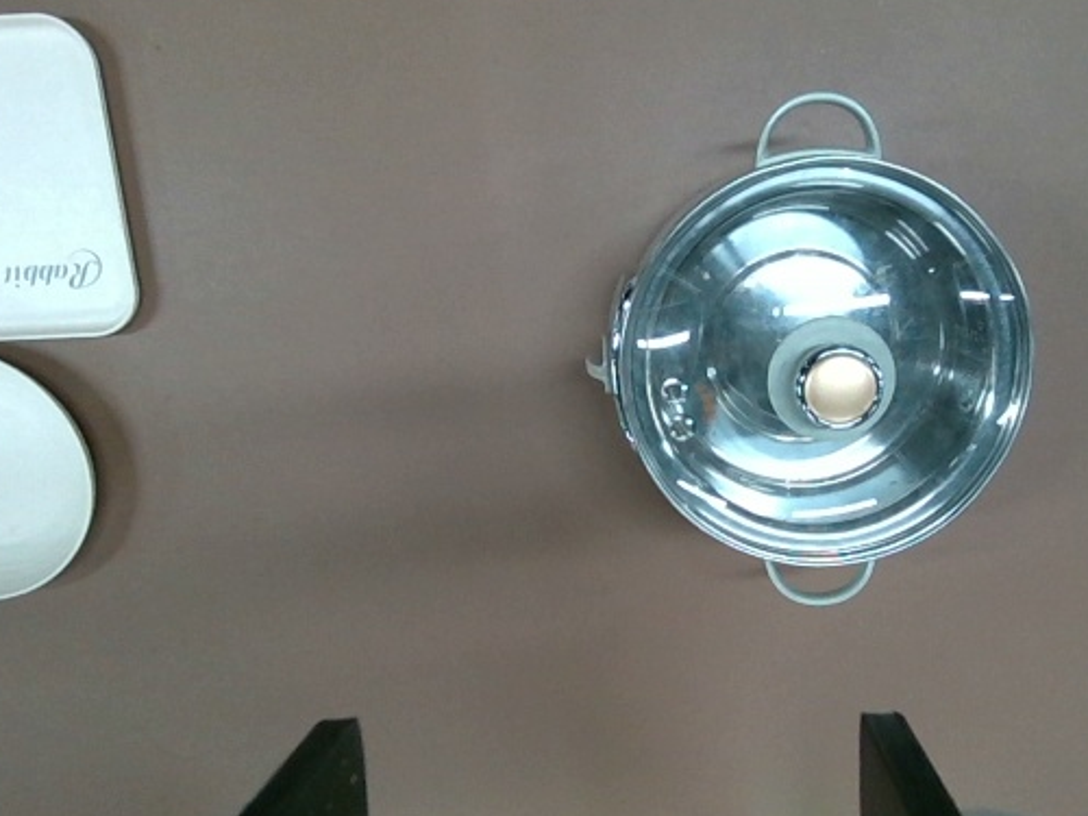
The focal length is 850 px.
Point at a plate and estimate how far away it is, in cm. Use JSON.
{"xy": [27, 453], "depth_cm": 64.5}
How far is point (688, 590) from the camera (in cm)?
66.3
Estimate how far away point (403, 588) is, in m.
0.668
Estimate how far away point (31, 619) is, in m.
0.683
